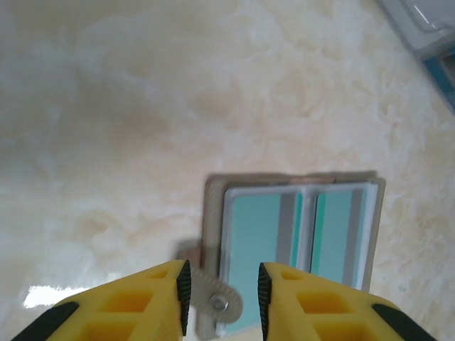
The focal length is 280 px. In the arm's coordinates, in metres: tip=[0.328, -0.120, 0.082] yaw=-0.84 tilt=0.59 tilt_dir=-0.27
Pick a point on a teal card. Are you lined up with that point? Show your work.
Teal card: pixel (259, 234)
Where the gripper would land: (162, 218)
Offset right in the image ≈ 0.058 m
Offset up in the image ≈ -0.016 m
Image right, in the arm's axes = (cos(yaw), sin(yaw)) = (cos(-0.84), sin(-0.84)) = (0.667, -0.745)
Image up, in the arm's axes = (-sin(yaw), cos(yaw)) = (0.745, 0.667)
Move = offset right * image right + offset up * image up = 0.058 * (0.667, -0.745) + (-0.016) * (0.745, 0.667) = (0.027, -0.054) m
New position = tip + move = (0.328, -0.120) + (0.027, -0.054) = (0.355, -0.174) m
Distance to move = sqrt(0.027^2 + (-0.054)^2) = 0.060 m
Lined up (within 0.02 m)? 0.060 >= 0.02, so no
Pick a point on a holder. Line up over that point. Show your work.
Holder: pixel (213, 213)
Where the gripper would land: (162, 218)
Offset right in the image ≈ 0.030 m
Offset up in the image ≈ 0.000 m
Image right, in the arm's axes = (cos(yaw), sin(yaw)) = (cos(-0.84), sin(-0.84)) = (0.667, -0.745)
Image up, in the arm's axes = (-sin(yaw), cos(yaw)) = (0.745, 0.667)
Move = offset right * image right + offset up * image up = 0.030 * (0.667, -0.745) + 0.000 * (0.745, 0.667) = (0.020, -0.022) m
New position = tip + move = (0.328, -0.120) + (0.020, -0.022) = (0.348, -0.142) m
Distance to move = sqrt(0.020^2 + (-0.022)^2) = 0.030 m
Lined up already (within 0.02 m)? 0.030 >= 0.02, so no
